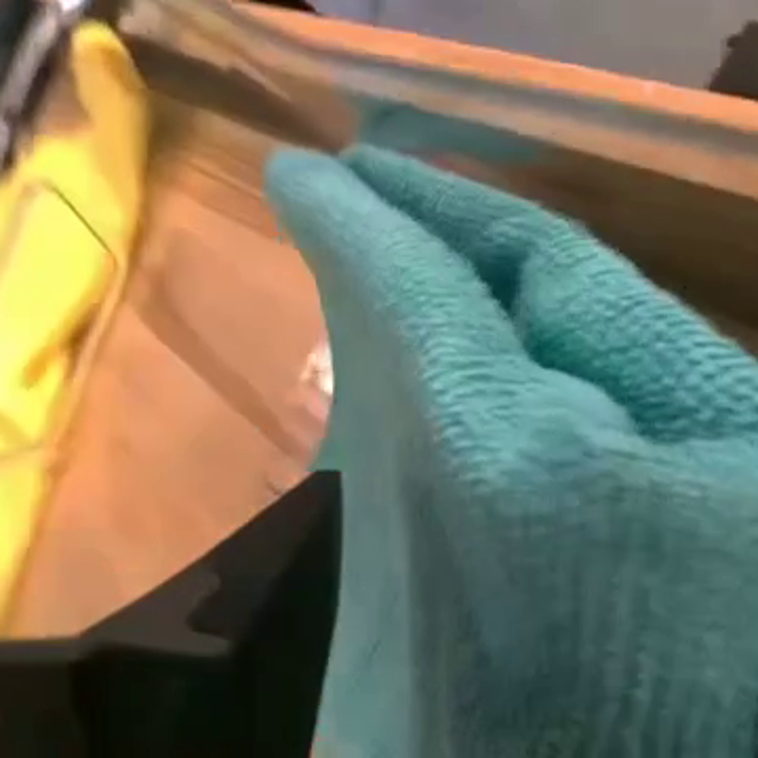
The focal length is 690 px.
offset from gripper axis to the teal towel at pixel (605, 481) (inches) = 0 to the right, 1 up
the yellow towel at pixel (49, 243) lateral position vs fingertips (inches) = 7 to the left
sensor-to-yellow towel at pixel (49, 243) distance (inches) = 13
